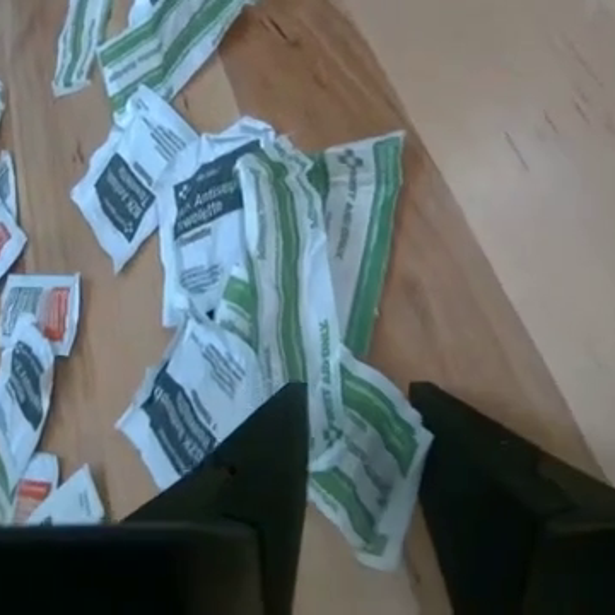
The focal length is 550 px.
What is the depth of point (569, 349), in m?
0.101
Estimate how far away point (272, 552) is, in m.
0.069
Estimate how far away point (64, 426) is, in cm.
19.9
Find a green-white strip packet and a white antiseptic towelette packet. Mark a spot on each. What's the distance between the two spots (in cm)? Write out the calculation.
Green-white strip packet: pixel (69, 50), depth ≈ 25.1 cm
White antiseptic towelette packet: pixel (152, 134), depth ≈ 19.3 cm
Offset across the image ≈ 8.0 cm
Depth offset = 25.1 - 19.3 = 5.8 cm
Total distance = √(offset across the image² + depth offset²) = √(8.0² + 5.8²) = 9.9 cm
